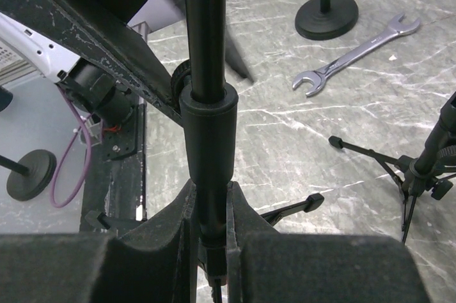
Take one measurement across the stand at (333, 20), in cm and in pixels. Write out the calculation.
Physical size ≈ 10.7 cm
Edges: (295, 20), (357, 20)
Size in the image = 357 − 295 = 62 px
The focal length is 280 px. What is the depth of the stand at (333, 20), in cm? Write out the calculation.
Distance = focal length × physical size ÷ size in the image = 280 × 10.7 ÷ 62 = 48.3 cm
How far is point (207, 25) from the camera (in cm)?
7.0
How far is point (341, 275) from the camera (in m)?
0.030
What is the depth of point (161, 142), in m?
0.498
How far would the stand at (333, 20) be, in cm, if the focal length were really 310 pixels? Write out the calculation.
Distance = focal length × physical size ÷ size in the image = 310 × 10.7 ÷ 62 = 53.5 cm
